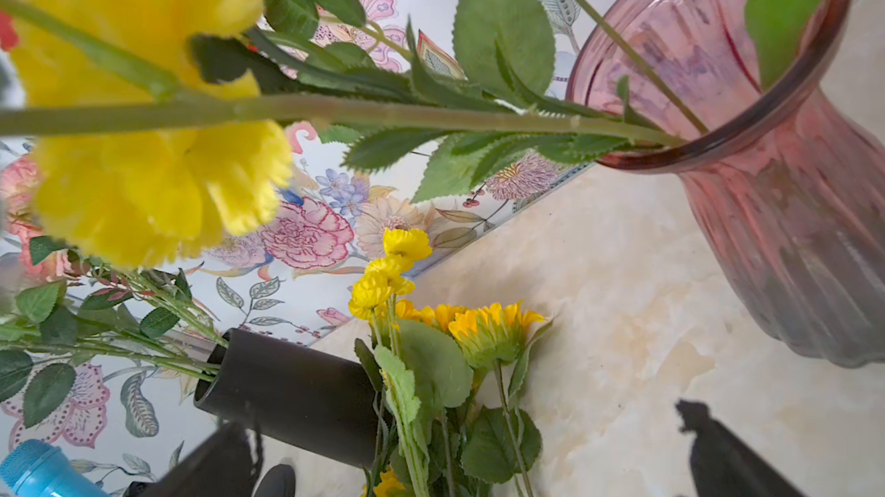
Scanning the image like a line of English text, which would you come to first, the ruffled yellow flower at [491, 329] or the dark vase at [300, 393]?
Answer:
The dark vase
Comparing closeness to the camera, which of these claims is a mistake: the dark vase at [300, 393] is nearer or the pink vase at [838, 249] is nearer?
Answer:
The dark vase is nearer
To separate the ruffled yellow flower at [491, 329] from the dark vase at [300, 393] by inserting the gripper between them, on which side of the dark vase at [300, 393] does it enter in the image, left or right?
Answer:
Right
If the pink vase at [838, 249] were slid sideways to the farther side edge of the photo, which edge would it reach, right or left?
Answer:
Left
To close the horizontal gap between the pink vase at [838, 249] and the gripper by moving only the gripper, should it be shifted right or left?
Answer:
Right
